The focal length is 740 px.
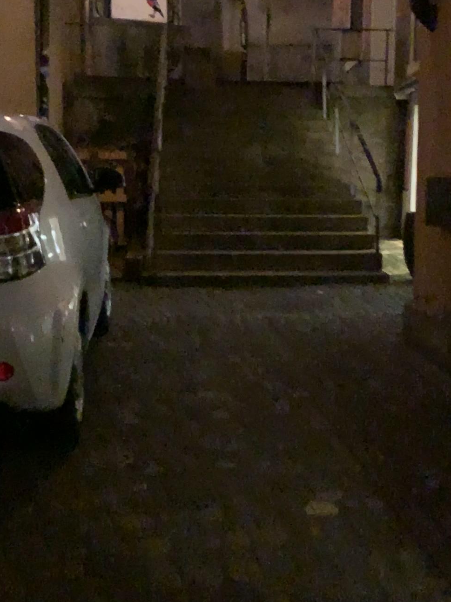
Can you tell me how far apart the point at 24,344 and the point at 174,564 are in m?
0.98

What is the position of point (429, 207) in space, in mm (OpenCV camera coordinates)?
(1258, -575, 4544)

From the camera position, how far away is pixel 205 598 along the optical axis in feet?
7.39

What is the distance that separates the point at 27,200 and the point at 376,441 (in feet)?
6.00

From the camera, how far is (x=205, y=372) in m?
4.33

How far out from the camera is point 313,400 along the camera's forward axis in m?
3.84

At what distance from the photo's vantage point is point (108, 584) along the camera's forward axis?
2325 mm

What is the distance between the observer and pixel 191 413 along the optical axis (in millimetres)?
3663

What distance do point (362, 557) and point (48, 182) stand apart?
198cm

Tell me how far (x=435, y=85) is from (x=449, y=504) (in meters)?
2.65

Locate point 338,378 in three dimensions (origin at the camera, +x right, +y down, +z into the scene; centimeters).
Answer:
(63, 43, 417)

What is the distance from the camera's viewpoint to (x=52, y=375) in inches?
116

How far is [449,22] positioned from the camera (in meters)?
4.15

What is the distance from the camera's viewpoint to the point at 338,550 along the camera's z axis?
2480 millimetres

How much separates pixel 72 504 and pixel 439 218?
107 inches

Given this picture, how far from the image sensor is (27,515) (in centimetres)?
274

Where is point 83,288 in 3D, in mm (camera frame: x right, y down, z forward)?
(-894, -84, 4723)
